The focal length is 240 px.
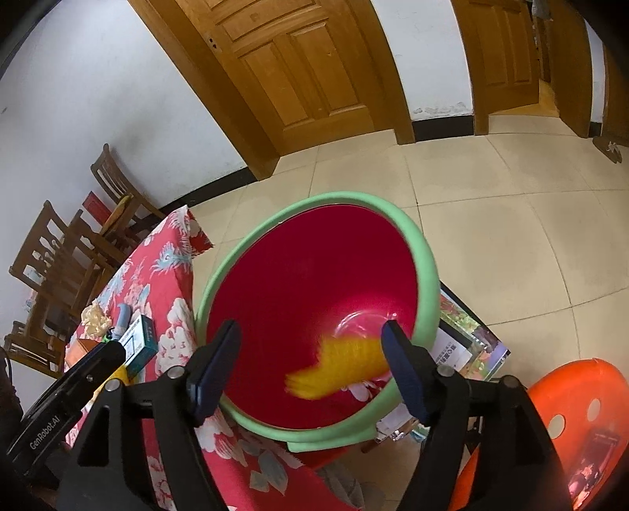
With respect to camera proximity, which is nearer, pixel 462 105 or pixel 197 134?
pixel 462 105

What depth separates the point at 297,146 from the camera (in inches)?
57.15

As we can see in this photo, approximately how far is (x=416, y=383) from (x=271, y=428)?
142mm

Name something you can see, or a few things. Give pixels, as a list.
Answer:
- yellow knitted scrap [338, 364]

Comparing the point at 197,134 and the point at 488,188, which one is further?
the point at 197,134

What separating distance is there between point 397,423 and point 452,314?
0.203 metres

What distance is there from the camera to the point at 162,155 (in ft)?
4.366

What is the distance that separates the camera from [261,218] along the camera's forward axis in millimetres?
1245

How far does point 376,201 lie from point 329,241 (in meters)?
0.110

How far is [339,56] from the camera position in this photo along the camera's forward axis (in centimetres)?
91.6

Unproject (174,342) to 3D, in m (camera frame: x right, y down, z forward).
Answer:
(-0.139, 0.083, 0.206)

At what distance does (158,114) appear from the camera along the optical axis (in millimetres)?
1057

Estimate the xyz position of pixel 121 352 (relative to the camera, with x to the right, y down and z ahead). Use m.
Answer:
(-0.137, 0.066, 0.123)

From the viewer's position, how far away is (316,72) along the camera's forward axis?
1017mm

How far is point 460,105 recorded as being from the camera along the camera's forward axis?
0.843 m

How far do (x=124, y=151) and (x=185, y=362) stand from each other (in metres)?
1.925

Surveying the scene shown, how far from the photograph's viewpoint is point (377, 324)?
0.396 m

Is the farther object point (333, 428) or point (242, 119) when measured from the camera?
point (242, 119)
